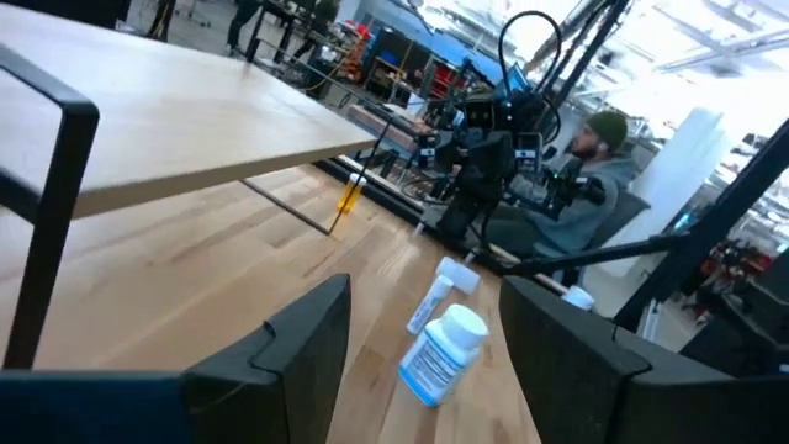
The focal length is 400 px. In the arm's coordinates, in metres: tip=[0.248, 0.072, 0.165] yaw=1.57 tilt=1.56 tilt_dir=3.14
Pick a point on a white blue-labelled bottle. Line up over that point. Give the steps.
White blue-labelled bottle: pixel (440, 353)
Going straight down, the gripper lands: below the image
Offset right in the image ~ 0.102 m
Offset up in the image ~ 0.187 m
Image right, in the arm's axes = (cos(yaw), sin(yaw)) = (cos(1.57), sin(1.57)) = (0.001, 1.000)
Image up, in the arm's axes = (-sin(yaw), cos(yaw)) = (-1.000, 0.001)
Move = offset right * image right + offset up * image up = 0.102 * (0.001, 1.000) + 0.187 * (-1.000, 0.001) = (-0.187, 0.102) m
Goal = tip + move = (0.248, 0.072) + (-0.187, 0.102) = (0.061, 0.174) m
Length of the move = sqrt((-0.187)**2 + 0.102**2) = 0.213 m
Lined up before the move (within 0.02 m)? 0.213 >= 0.02, so no
